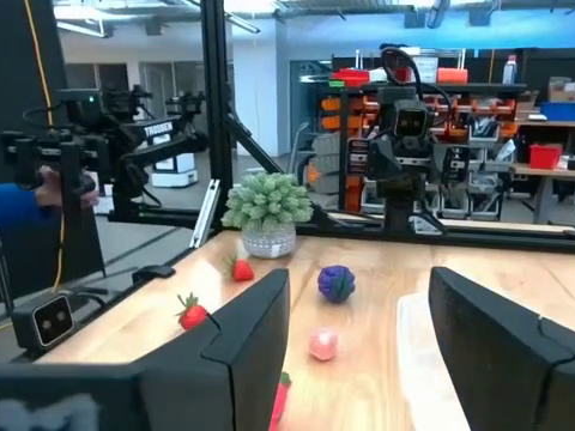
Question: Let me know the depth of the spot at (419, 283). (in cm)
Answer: 56.4 centimeters

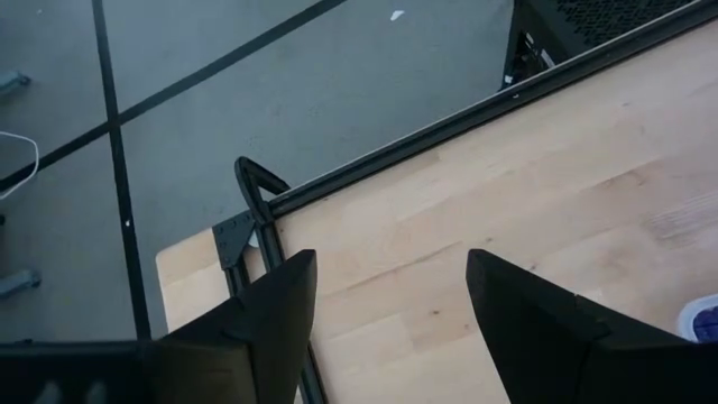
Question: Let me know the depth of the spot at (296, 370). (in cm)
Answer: 8.5 centimeters

